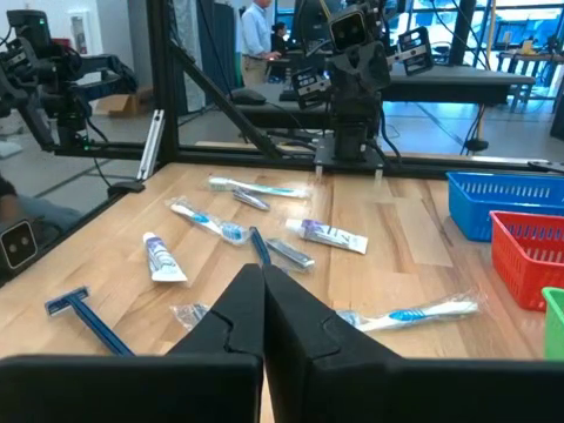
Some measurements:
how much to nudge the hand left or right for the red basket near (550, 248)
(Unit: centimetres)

33.5 right

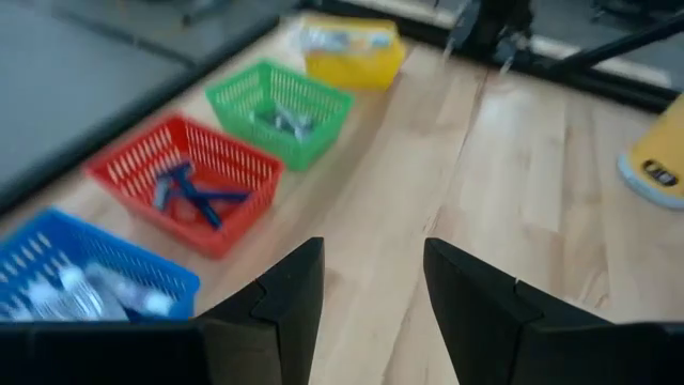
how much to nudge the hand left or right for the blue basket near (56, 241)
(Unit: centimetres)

25.8 left

